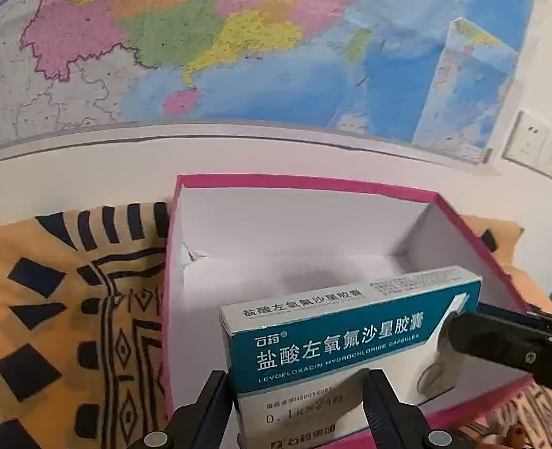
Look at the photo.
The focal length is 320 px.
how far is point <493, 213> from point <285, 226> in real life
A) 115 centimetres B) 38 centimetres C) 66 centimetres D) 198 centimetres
B)
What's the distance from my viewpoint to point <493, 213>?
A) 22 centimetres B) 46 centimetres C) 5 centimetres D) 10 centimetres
B)
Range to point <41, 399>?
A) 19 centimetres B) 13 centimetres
A)
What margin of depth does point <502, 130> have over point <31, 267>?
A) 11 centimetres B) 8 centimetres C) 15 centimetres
B)
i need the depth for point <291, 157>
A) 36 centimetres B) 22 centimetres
A)
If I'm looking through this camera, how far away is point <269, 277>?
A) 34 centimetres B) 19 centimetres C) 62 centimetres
A)
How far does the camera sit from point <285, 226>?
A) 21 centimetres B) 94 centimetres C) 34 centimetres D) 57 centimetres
C)
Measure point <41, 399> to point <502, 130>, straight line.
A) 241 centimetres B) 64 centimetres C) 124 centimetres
B)
